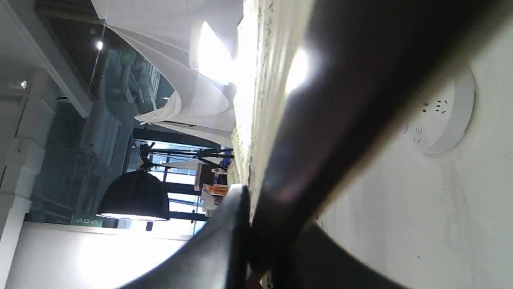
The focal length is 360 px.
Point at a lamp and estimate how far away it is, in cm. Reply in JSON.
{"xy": [134, 201], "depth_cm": 404.0}
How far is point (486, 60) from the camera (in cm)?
47.5
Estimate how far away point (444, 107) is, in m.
0.500
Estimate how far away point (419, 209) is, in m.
0.577
